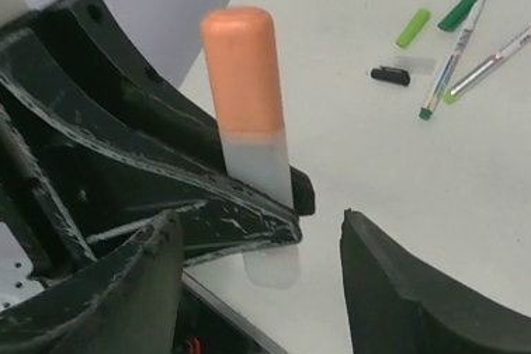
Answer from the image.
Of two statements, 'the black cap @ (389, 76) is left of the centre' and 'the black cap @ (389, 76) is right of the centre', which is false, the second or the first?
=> The first.
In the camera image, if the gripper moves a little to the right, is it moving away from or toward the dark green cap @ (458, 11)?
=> Toward.
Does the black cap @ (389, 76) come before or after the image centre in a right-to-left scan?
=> Before.
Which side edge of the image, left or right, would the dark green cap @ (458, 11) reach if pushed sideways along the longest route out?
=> Left.
